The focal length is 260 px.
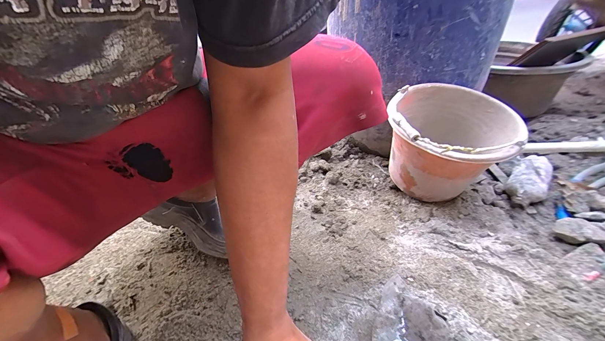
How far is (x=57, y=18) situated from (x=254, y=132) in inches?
5.82

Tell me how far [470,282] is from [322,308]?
25.4cm

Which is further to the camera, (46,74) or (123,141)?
(123,141)

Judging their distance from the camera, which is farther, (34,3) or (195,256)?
(195,256)

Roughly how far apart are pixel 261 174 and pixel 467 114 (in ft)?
2.085

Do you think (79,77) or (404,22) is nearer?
(79,77)

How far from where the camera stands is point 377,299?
470 mm

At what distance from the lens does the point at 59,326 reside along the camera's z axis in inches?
11.11

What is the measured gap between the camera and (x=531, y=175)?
0.637 m

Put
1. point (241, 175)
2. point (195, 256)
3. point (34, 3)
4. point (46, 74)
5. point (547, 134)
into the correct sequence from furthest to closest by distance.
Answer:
1. point (547, 134)
2. point (195, 256)
3. point (241, 175)
4. point (46, 74)
5. point (34, 3)

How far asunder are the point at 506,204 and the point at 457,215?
14.2 cm

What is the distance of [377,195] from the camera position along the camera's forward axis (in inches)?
28.67

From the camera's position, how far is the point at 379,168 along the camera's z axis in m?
0.831

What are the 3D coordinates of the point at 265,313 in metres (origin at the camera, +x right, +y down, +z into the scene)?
(-0.037, 0.142, 0.263)

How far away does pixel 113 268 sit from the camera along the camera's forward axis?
0.542 metres

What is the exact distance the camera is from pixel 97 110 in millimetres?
202

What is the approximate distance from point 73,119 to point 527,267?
0.663 metres

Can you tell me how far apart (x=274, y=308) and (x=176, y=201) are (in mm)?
359

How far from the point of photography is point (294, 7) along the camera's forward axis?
0.210m

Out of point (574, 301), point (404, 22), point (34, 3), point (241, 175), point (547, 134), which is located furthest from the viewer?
point (547, 134)

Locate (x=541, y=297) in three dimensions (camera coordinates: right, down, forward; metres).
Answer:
(0.371, 0.196, 0.411)

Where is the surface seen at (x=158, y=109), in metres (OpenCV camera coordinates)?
(-0.146, -0.062, 0.269)

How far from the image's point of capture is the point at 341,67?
0.327 m
